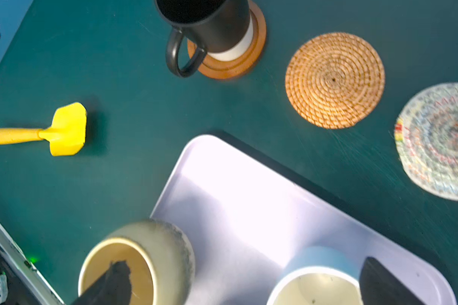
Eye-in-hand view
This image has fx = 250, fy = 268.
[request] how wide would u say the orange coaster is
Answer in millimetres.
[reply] 107 millimetres
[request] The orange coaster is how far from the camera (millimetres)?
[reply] 293 millimetres
